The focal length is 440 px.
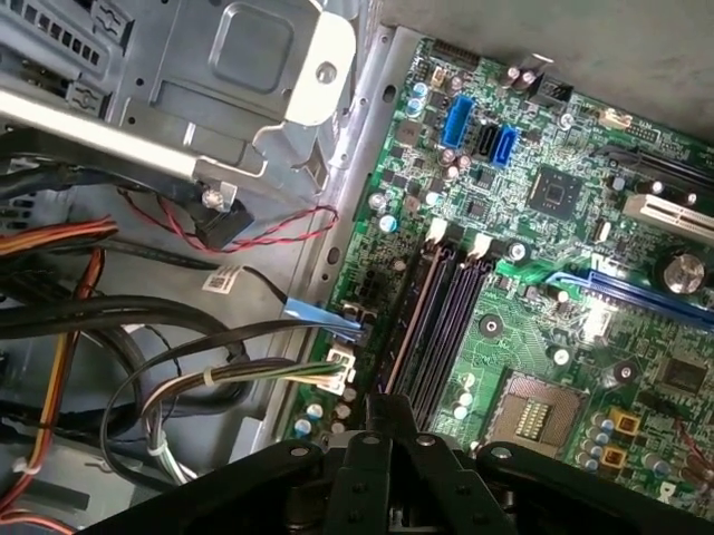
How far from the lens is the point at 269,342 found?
227 mm

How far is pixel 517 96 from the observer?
208 millimetres

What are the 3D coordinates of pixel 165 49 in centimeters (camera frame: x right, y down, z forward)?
(-9.4, -10.9, 21.4)

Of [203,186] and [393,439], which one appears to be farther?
[203,186]

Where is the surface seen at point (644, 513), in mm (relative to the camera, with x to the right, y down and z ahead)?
(53, 44, 80)

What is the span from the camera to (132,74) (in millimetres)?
213

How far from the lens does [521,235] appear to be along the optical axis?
0.705 feet

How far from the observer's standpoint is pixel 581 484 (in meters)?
0.092

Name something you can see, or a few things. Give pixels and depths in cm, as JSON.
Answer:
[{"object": "ram", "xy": [402, 318], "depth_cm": 20.6}, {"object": "green motherboard", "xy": [558, 256], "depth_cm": 21.7}]

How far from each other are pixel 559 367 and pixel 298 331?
0.134 m

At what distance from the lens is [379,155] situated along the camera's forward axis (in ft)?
0.686

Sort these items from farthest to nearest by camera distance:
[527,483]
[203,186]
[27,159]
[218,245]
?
[218,245] → [203,186] → [27,159] → [527,483]

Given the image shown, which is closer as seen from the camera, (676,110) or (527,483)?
(527,483)

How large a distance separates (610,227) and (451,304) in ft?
0.291

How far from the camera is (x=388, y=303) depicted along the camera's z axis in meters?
0.214

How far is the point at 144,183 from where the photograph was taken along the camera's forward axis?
0.129m

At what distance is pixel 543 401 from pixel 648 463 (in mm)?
69
